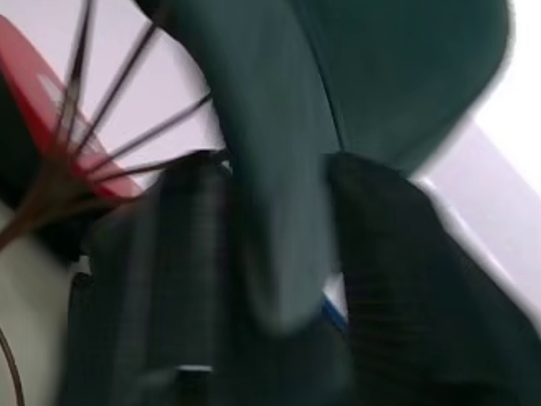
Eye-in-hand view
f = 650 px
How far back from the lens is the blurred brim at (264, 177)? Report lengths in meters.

0.094

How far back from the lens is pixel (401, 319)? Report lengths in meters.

0.073

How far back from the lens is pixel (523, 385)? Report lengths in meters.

0.068

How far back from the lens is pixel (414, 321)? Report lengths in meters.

0.073

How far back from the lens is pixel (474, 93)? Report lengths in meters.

0.198

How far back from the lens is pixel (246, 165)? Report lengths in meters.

0.092

